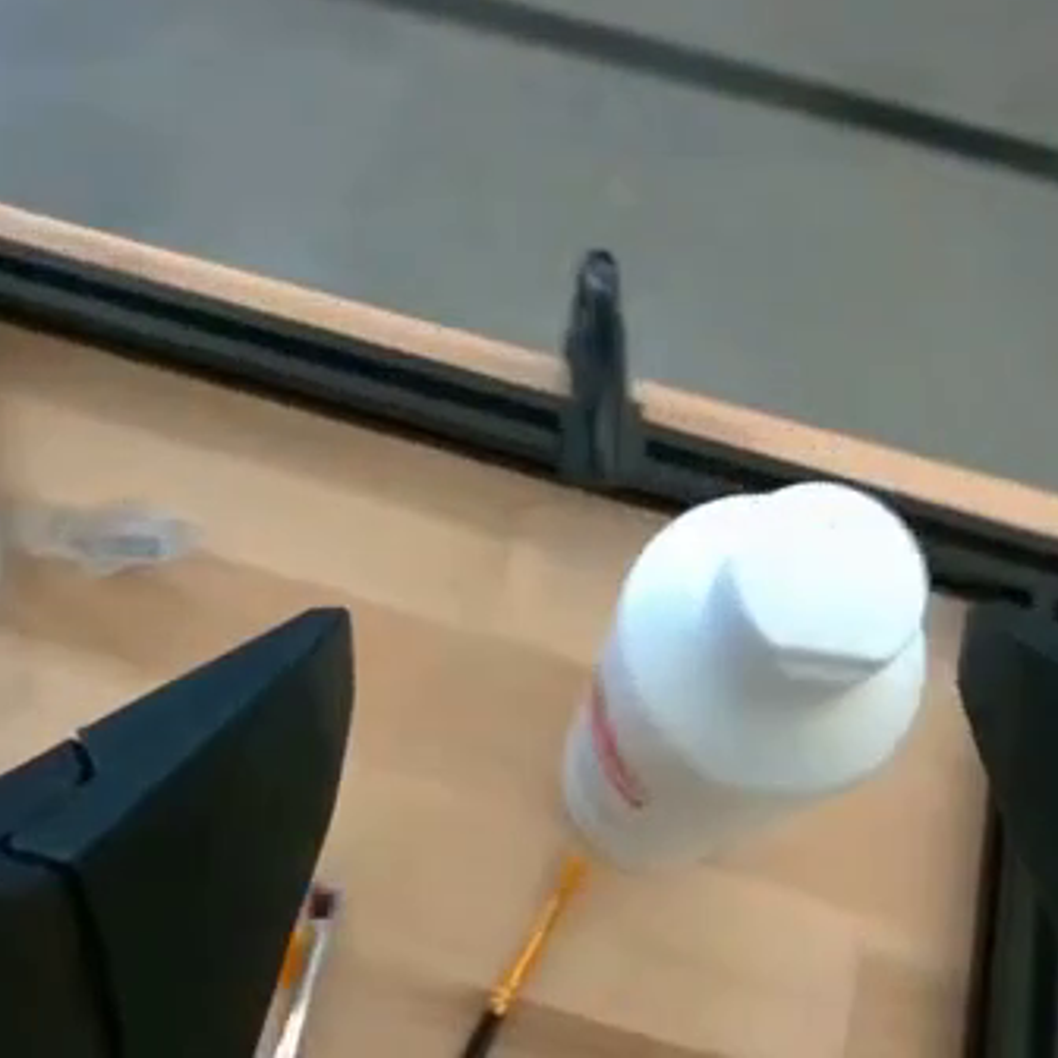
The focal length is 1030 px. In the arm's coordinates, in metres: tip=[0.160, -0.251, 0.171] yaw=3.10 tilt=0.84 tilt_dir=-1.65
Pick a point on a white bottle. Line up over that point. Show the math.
White bottle: at (757, 675)
Going straight down, the gripper lands at: (631, 781)
Gap right in the picture: about 0.014 m
Gap up in the picture: about 0.007 m
Picture right, in the arm's axes = (cos(yaw), sin(yaw)) = (cos(3.10), sin(3.10)) = (-0.999, 0.042)
Picture up, in the arm's axes = (-sin(yaw), cos(yaw)) = (-0.042, -0.999)
Move = gap right * picture right + gap up * picture up = 0.014 * (-0.999, 0.042) + 0.007 * (-0.042, -0.999) = (-0.014, -0.006) m
Goal = tip + move = (0.160, -0.251) + (-0.014, -0.006) = (0.146, -0.257) m
Length of the move = sqrt((-0.014)^2 + (-0.006)^2) = 0.015 m
Lined up before moving (within 0.02 m)? 0.015 < 0.02, so yes
